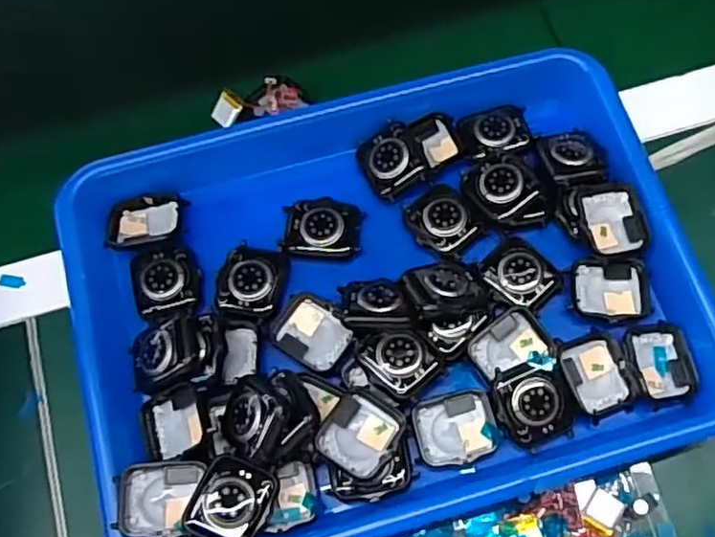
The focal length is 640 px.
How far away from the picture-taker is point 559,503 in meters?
0.305

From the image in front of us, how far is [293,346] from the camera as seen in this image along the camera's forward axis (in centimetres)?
34.9

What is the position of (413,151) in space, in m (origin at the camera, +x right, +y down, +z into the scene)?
(0.034, -0.065, 0.380)

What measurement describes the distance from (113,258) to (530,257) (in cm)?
23.3

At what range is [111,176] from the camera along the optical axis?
1.261 ft

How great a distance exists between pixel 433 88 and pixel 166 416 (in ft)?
0.789

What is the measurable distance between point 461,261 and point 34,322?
253 millimetres

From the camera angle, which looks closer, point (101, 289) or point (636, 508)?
point (636, 508)

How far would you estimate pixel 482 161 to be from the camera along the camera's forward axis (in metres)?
0.377

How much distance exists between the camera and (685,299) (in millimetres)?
328

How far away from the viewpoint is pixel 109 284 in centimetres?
36.7

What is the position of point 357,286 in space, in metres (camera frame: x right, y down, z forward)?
(0.001, 0.011, 0.348)

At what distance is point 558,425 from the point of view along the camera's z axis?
1.023 feet

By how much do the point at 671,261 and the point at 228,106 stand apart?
0.952 feet

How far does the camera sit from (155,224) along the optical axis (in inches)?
15.38

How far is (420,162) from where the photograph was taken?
0.378 metres

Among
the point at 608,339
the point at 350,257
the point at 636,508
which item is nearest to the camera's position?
the point at 636,508

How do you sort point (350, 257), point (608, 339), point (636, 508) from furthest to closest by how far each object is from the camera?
point (350, 257), point (608, 339), point (636, 508)

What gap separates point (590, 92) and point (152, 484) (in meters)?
0.327

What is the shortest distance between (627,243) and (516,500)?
0.156m

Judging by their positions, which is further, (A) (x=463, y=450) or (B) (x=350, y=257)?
(B) (x=350, y=257)

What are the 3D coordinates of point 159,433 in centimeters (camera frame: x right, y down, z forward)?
(-10.3, 8.8, 33.8)
